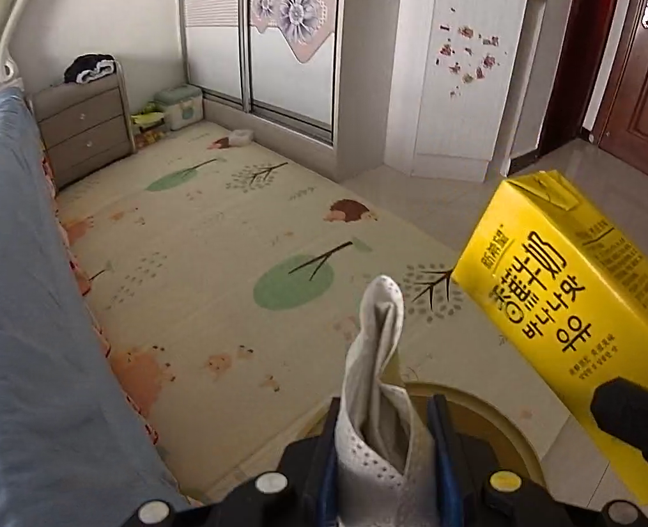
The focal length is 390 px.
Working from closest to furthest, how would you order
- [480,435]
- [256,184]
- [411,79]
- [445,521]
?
[445,521]
[480,435]
[411,79]
[256,184]

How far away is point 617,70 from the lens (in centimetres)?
146.8

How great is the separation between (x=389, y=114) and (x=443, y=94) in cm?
21.8

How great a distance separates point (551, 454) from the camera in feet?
1.929

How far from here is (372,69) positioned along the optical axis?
115.4cm

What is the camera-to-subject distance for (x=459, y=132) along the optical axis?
1228 millimetres

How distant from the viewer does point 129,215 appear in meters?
1.220

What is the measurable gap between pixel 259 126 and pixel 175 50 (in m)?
0.857

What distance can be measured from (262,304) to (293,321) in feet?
0.294

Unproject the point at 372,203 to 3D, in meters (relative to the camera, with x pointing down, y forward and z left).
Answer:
(-0.189, 1.224, -0.150)

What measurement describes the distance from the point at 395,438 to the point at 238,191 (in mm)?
1269

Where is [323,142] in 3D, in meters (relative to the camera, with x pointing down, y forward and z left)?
(-0.414, 1.304, 0.010)

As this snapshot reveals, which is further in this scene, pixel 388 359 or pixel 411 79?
pixel 411 79

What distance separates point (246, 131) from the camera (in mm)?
1602

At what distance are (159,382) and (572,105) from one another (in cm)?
210.4

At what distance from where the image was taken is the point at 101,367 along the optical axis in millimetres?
455

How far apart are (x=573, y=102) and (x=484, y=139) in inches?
35.38

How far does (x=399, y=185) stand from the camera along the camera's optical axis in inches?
51.86

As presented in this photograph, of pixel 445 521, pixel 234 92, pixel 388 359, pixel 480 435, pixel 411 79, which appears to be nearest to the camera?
pixel 445 521

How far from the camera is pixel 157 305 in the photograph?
0.901m

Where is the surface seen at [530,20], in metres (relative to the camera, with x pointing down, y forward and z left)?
(-0.823, 0.972, -0.616)

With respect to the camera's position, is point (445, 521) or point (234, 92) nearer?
point (445, 521)

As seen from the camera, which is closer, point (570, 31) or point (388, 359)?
point (388, 359)
